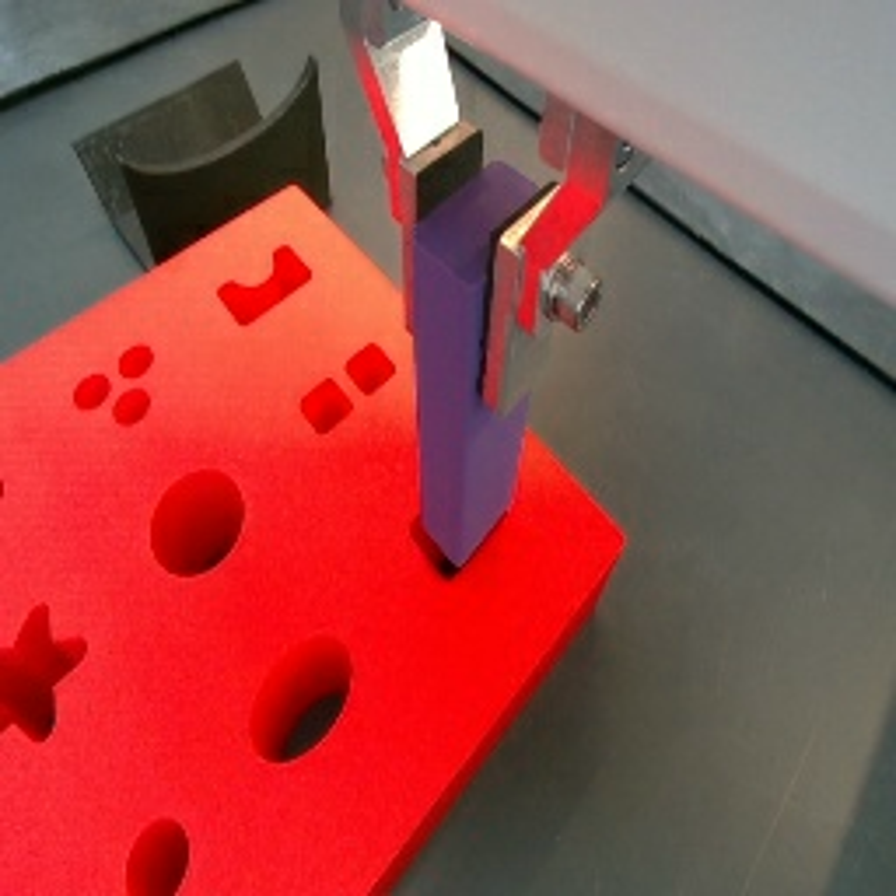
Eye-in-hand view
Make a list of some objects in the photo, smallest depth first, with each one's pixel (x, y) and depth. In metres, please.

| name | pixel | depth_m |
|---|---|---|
| red shape sorter box | [232, 656] | 0.186 |
| black curved plastic part | [176, 169] | 0.286 |

